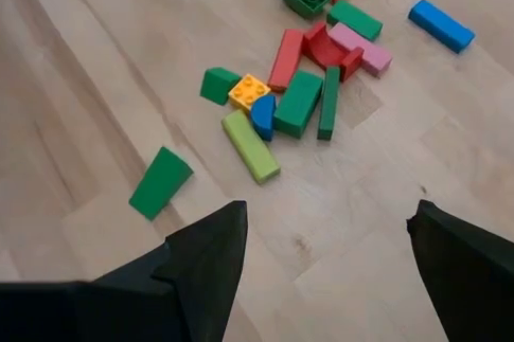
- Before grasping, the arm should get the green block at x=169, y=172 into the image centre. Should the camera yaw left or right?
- Left
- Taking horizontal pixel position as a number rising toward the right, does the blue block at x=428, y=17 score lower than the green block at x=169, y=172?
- No
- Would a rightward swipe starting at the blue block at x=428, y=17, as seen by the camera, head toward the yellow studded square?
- No
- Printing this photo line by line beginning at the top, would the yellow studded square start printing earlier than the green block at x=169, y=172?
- Yes
